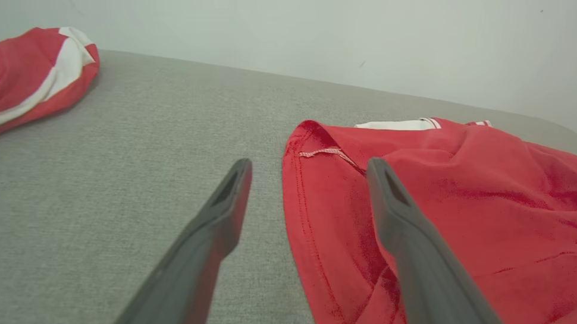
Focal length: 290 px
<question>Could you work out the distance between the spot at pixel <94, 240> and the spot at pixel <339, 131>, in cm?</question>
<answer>~21.6 cm</answer>
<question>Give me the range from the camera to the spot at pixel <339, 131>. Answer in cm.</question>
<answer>~28.5 cm</answer>
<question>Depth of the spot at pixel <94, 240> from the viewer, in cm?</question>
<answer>~18.7 cm</answer>
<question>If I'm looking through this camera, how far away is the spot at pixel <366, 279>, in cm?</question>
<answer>~18.4 cm</answer>
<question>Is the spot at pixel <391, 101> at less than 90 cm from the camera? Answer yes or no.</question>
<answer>yes</answer>
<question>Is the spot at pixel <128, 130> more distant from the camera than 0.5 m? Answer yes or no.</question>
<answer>no</answer>
